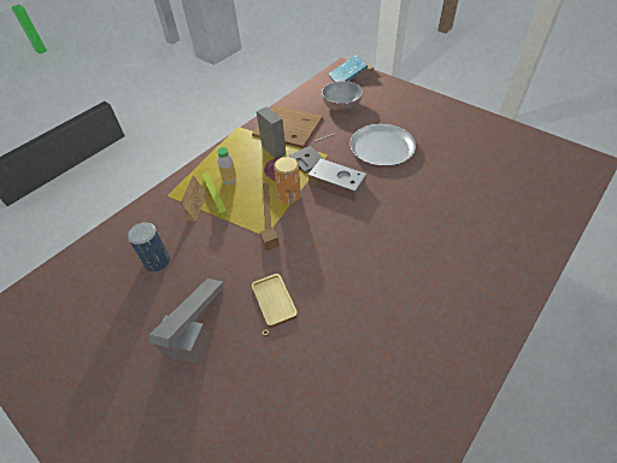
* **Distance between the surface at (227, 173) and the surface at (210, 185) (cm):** 6.1
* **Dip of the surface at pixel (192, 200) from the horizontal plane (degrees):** 71
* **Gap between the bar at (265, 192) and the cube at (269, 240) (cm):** 1.8
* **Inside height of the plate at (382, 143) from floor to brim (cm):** 1.7
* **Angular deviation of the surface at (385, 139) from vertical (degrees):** 90
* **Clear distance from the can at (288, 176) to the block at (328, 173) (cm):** 3.9
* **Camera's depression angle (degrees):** 50
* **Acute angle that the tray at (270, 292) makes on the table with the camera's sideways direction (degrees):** 67
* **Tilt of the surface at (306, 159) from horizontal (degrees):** 5
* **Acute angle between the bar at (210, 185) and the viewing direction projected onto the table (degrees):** 23
